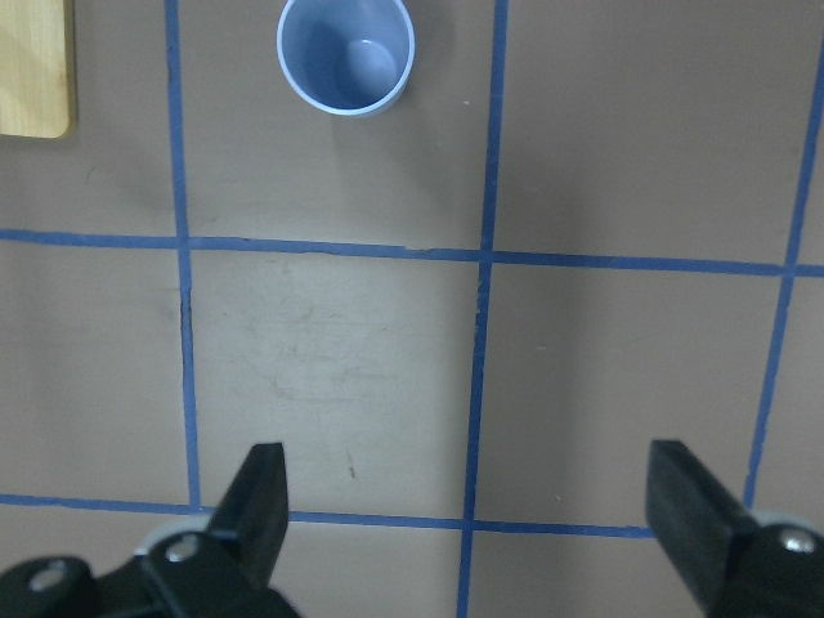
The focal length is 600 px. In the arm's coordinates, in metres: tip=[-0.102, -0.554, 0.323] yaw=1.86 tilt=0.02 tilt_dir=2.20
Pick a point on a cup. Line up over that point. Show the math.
Cup: pixel (344, 50)
Spot straight below the gripper: (438, 274)
Error right in the picture ≈ -0.066 m
Error up in the picture ≈ 0.168 m
Picture right, in the arm's axes = (cos(yaw), sin(yaw)) = (cos(1.86), sin(1.86)) = (-0.285, 0.958)
Picture up, in the arm's axes = (-sin(yaw), cos(yaw)) = (-0.958, -0.285)
Move = error right × picture right + error up × picture up = -0.066 × (-0.285, 0.958) + 0.168 × (-0.958, -0.285) = (-0.142, -0.111) m
Target = tip + move = (-0.102, -0.554) + (-0.142, -0.111) = (-0.244, -0.665) m
Distance to move = √((-0.142)² + (-0.111)²) = 0.180 m
Lined up before the move (within 0.02 m)? 0.180 ≥ 0.02, so no
